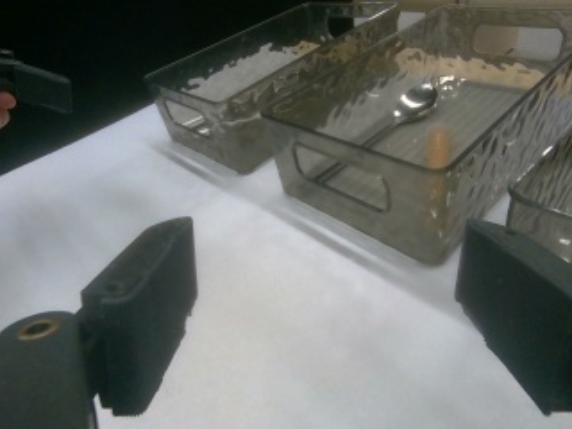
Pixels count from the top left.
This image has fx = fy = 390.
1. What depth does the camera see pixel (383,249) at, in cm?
approximately 26.8 cm
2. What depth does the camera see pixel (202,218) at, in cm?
approximately 33.7 cm
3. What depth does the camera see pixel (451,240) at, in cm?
approximately 24.1 cm
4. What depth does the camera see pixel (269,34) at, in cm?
approximately 50.9 cm
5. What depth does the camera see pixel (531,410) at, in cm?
approximately 17.6 cm
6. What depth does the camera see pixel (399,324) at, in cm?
approximately 22.3 cm
